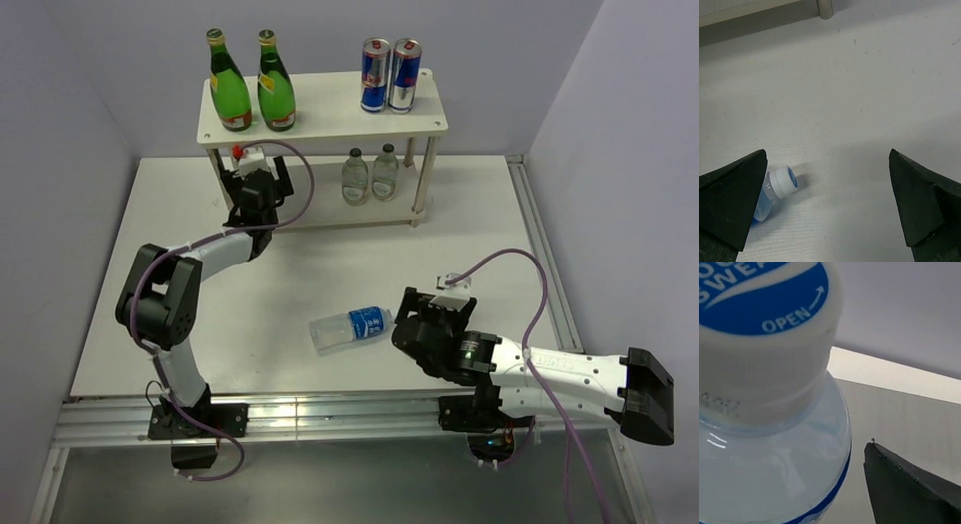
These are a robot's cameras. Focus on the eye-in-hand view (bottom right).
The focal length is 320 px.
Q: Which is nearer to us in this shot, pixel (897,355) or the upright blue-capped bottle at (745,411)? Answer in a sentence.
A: Of pixel (897,355) and the upright blue-capped bottle at (745,411), the shallower in depth is the upright blue-capped bottle at (745,411).
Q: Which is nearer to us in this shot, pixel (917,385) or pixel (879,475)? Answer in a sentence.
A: Of pixel (917,385) and pixel (879,475), the shallower in depth is pixel (879,475).
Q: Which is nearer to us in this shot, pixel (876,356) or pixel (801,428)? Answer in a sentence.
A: Of pixel (876,356) and pixel (801,428), the shallower in depth is pixel (801,428).
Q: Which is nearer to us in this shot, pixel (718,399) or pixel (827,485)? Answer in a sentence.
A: Of pixel (718,399) and pixel (827,485), the shallower in depth is pixel (718,399).
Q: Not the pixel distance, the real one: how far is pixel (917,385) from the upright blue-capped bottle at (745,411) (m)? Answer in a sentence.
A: Taking depth into account, pixel (917,385) and the upright blue-capped bottle at (745,411) are 0.350 m apart.
